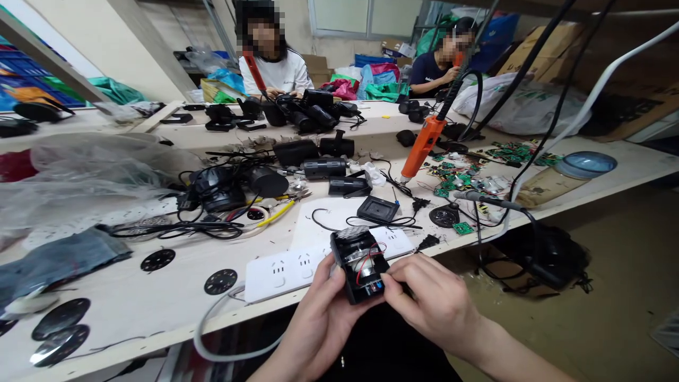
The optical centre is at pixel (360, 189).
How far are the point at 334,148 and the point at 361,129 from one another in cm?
32.2

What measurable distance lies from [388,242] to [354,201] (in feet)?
0.520

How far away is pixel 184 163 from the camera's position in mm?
447

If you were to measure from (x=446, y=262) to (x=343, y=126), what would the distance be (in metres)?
1.145

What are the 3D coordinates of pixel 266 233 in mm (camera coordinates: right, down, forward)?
(-196, 122, 350)

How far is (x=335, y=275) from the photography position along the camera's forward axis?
0.194 meters

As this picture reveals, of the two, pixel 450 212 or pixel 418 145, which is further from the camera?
pixel 450 212

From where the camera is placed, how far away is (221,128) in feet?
2.228

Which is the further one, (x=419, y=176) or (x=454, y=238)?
(x=419, y=176)

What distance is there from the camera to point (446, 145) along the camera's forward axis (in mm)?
680

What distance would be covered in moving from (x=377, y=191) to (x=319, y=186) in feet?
0.527

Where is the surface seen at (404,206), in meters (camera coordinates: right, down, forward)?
(0.110, 0.057, 0.425)

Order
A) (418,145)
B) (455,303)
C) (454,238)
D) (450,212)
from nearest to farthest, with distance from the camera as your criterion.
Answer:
1. (455,303)
2. (418,145)
3. (454,238)
4. (450,212)

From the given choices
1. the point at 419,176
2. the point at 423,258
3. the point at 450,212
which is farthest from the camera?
the point at 419,176

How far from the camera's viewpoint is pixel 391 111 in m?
0.975

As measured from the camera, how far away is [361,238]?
26.9cm

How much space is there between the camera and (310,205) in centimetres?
41.0

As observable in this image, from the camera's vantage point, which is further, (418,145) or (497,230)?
(497,230)

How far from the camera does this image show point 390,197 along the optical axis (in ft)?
1.462

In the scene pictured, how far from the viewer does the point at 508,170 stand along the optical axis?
585mm

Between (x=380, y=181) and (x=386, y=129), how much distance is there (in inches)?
18.38

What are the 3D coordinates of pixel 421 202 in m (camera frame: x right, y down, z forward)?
(0.148, 0.044, 0.413)

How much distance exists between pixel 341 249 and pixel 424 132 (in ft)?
0.880
